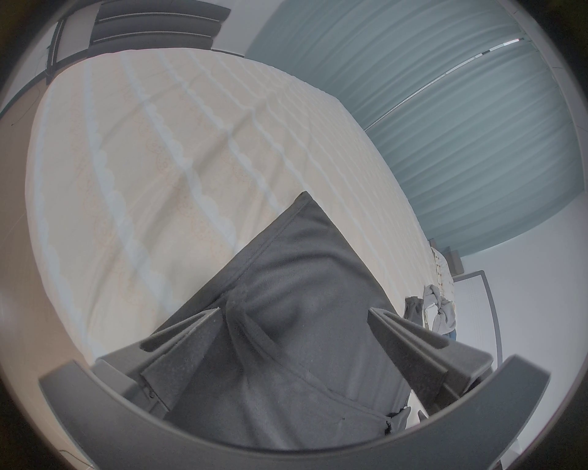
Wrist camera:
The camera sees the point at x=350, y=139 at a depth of 58.4 cm.
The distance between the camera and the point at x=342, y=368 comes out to 16.8 cm.
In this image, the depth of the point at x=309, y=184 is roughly 26.1 cm.
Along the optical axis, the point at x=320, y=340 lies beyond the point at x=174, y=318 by 7.0 cm.
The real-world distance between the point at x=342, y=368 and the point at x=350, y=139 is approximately 73.5 cm.
